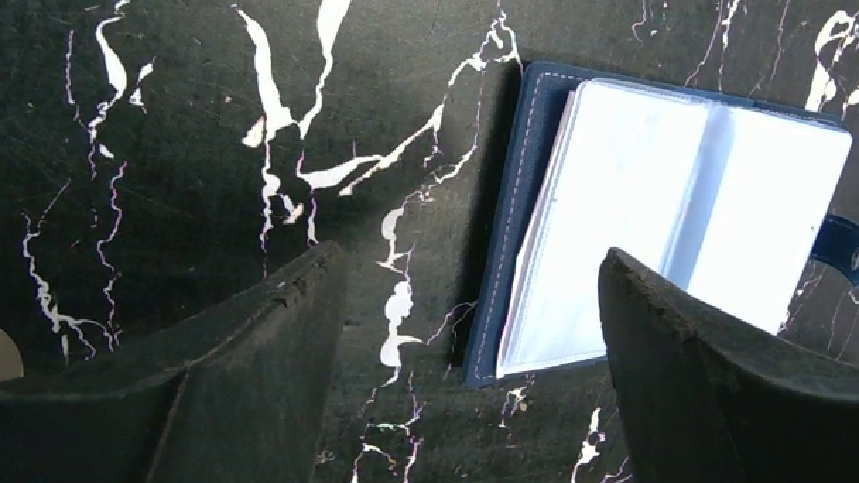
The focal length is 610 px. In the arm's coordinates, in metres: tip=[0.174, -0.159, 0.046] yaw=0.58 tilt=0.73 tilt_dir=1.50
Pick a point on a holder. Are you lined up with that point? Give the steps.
Holder: pixel (500, 271)
Where the gripper would land if lowered straight down: (417, 216)
Offset right in the picture ≈ 0.022 m
Offset up in the picture ≈ -0.018 m
Picture right, in the arm's axes = (cos(yaw), sin(yaw)) = (cos(0.58), sin(0.58)) = (0.836, 0.548)
Picture up, in the arm's axes = (-sin(yaw), cos(yaw)) = (-0.548, 0.836)
Move = offset right × picture right + offset up × picture up = 0.022 × (0.836, 0.548) + (-0.018) × (-0.548, 0.836) = (0.028, -0.003) m
New position = tip + move = (0.174, -0.159) + (0.028, -0.003) = (0.202, -0.162) m
Distance to move = √(0.028² + (-0.003)²) = 0.028 m
Lined up (within 0.02 m)? 0.028 ≥ 0.02, so no
